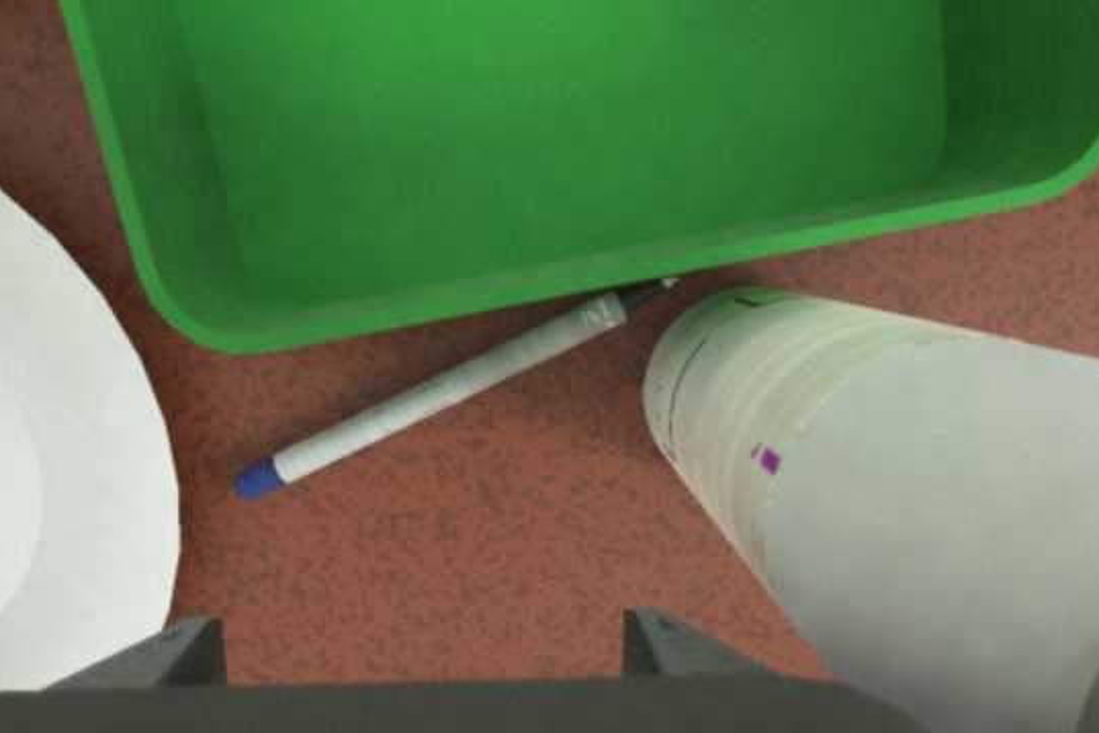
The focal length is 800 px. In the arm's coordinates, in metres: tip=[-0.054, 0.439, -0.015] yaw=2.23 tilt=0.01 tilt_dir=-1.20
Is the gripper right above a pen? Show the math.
Pen: at (445, 390)
Spot straight below the gripper: (448, 504)
Gap right in the picture ≈ 0.000 m
Gap up in the picture ≈ 0.029 m
Picture right, in the arm's axes = (cos(yaw), sin(yaw)) = (cos(2.23), sin(2.23)) = (-0.612, 0.790)
Picture up, in the arm's axes = (-sin(yaw), cos(yaw)) = (-0.790, -0.612)
Move = gap right × picture right + gap up × picture up = 0.000 × (-0.612, 0.790) + 0.029 × (-0.790, -0.612) = (-0.023, -0.018) m
New position = tip + move = (-0.054, 0.439) + (-0.023, -0.018) = (-0.077, 0.421) m
Distance to move = √((-0.023)² + (-0.018)²) = 0.029 m
Lined up (within 0.02 m)? 0.029 ≥ 0.02, so no
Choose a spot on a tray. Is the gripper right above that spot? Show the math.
Tray: at (569, 97)
Spot straight below the gripper: (448, 504)
Gap right in the picture ≈ 0.028 m
Gap up in the picture ≈ 0.090 m
Picture right, in the arm's axes = (cos(yaw), sin(yaw)) = (cos(2.23), sin(2.23)) = (-0.612, 0.790)
Picture up, in the arm's axes = (-sin(yaw), cos(yaw)) = (-0.790, -0.612)
Move = gap right × picture right + gap up × picture up = 0.028 × (-0.612, 0.790) + 0.090 × (-0.790, -0.612) = (-0.088, -0.033) m
New position = tip + move = (-0.054, 0.439) + (-0.088, -0.033) = (-0.142, 0.406) m
Distance to move = √((-0.088)² + (-0.033)²) = 0.094 m
Lined up (within 0.02 m)? 0.094 ≥ 0.02, so no
